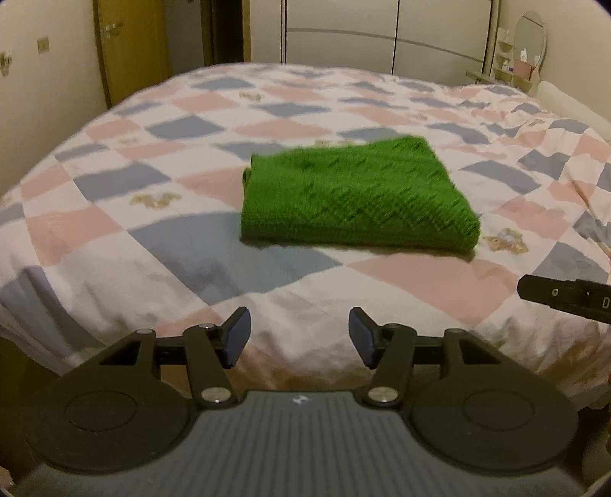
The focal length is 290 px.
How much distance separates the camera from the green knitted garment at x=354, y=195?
roughly 11.4 in

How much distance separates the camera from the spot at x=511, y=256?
roughly 11.7 in

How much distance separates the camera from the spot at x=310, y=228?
roughly 11.2 in

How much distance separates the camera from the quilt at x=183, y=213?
roughly 12.0 in

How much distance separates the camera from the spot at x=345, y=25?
roughly 67.3 in

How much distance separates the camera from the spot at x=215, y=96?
roughly 27.9 in

